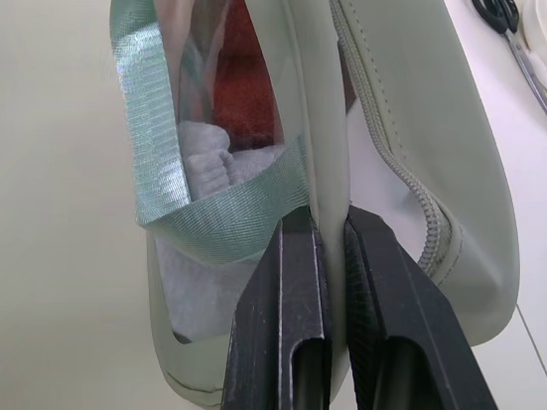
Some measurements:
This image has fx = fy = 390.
closer one (the point at (x=176, y=163), the point at (x=273, y=30)) ... the point at (x=273, y=30)
depth offset the point at (x=402, y=117) relative to the point at (x=311, y=192) ... 0.023 meters
Euclidean the point at (x=273, y=30)–the point at (x=436, y=249) ... 0.066 meters
nearer of the point at (x=415, y=122) and the point at (x=170, y=141) ... the point at (x=415, y=122)
lens-to-point at (x=436, y=249) distance ... 0.090 meters
true distance the point at (x=402, y=117) to the point at (x=311, y=192) ... 0.042 meters
measured distance the point at (x=176, y=163) to the point at (x=170, y=141) ... 0.010 meters
